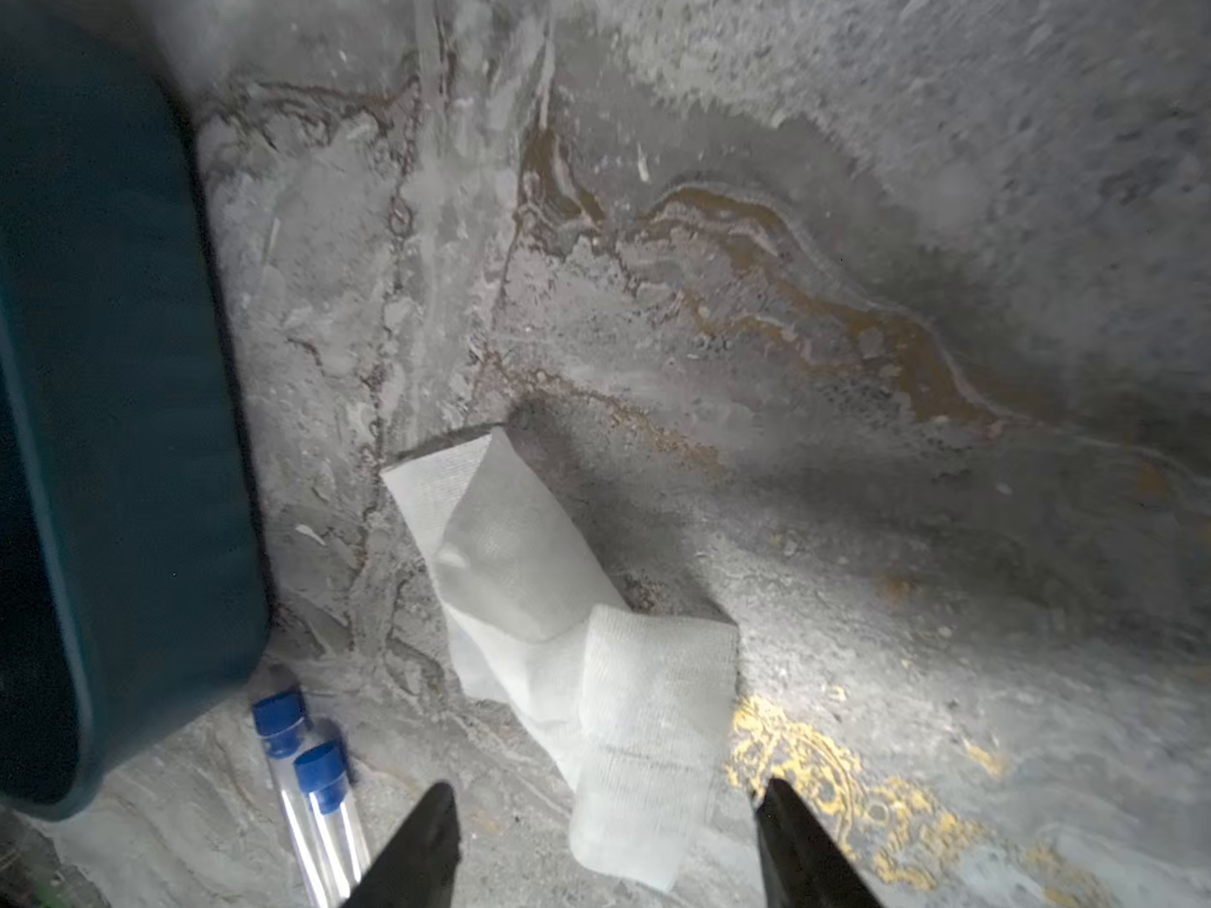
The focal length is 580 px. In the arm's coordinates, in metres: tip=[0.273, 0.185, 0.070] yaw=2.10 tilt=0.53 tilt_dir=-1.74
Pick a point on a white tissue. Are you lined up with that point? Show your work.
White tissue: at (629, 737)
Where the gripper would land: (704, 678)
Gap right in the picture ≈ -0.016 m
Gap up in the picture ≈ -0.013 m
Picture right, in the arm's axes = (cos(yaw), sin(yaw)) = (cos(2.10), sin(2.10)) = (-0.505, 0.863)
Picture up, in the arm's axes = (-sin(yaw), cos(yaw)) = (-0.863, -0.505)
Move = gap right × picture right + gap up × picture up = -0.016 × (-0.505, 0.863) + (-0.013) × (-0.863, -0.505) = (0.019, -0.007) m
Target = tip + move = (0.273, 0.185) + (0.019, -0.007) = (0.292, 0.178) m
Length of the move = √(0.019² + (-0.007)²) = 0.02025 m
Lined up (within 0.02 m)? 0.02025 ≥ 0.02, so no
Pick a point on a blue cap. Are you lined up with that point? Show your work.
Blue cap: at (321, 765)
Where the gripper would land: (704, 678)
Gap right in the picture ≈ -0.141 m
Gap up in the picture ≈ -0.059 m
Picture right, in the arm's axes = (cos(yaw), sin(yaw)) = (cos(2.10), sin(2.10)) = (-0.505, 0.863)
Picture up, in the arm's axes = (-sin(yaw), cos(yaw)) = (-0.863, -0.505)
Move = gap right × picture right + gap up × picture up = -0.141 × (-0.505, 0.863) + (-0.059) × (-0.863, -0.505) = (0.122, -0.092) m
Target = tip + move = (0.273, 0.185) + (0.122, -0.092) = (0.395, 0.093) m
Length of the move = √(0.122² + (-0.092)²) = 0.153 m
Lined up (within 0.02 m)? 0.153 ≥ 0.02, so no
